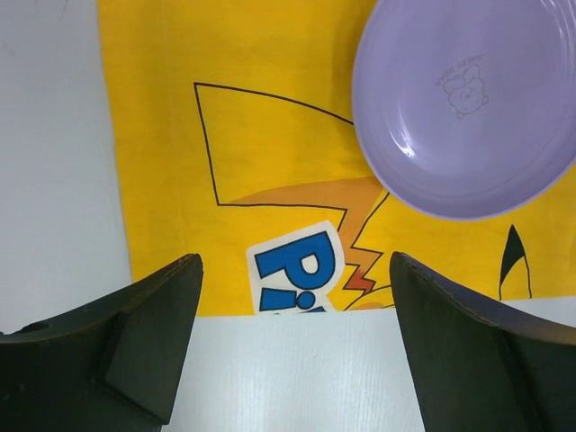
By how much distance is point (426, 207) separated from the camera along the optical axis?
10.71 inches

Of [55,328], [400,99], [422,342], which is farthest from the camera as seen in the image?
[400,99]

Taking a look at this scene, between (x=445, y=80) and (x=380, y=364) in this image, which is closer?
(x=445, y=80)

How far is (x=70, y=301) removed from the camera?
0.940 feet

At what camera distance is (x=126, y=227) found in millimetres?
272

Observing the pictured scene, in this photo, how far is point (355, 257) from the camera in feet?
1.001

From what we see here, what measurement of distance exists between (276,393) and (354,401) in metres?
0.082

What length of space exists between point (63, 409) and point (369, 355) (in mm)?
316

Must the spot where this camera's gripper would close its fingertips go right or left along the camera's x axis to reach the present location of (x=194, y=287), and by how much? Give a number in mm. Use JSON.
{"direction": "left", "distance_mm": 40}

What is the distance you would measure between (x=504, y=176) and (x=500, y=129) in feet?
0.129

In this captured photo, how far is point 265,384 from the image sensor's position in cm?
33.9

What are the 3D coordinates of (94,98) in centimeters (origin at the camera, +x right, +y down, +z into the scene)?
(-13.6, -8.1, 24.0)

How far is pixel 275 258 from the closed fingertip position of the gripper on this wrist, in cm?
14.8

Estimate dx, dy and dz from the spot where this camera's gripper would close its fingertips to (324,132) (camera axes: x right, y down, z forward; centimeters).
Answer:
(2.3, -8.2, 11.7)

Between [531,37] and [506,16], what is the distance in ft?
0.087

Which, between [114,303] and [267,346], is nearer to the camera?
[114,303]

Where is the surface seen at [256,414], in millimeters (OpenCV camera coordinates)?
(-36, 198, 349)

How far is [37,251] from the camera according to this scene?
27.0 centimetres

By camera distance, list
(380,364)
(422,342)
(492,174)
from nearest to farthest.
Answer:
1. (422,342)
2. (492,174)
3. (380,364)

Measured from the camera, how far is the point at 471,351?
0.081 m

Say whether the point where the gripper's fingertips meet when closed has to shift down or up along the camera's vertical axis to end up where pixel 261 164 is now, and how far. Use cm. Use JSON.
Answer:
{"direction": "up", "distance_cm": 5.9}

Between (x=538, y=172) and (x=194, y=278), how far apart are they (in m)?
0.284

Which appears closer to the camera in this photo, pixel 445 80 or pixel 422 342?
pixel 422 342

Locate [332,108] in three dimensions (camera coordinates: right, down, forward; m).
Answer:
(0.030, -0.080, 0.261)

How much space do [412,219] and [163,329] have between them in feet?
0.787

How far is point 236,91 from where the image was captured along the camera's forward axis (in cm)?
24.9

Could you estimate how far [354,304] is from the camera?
1.046 feet
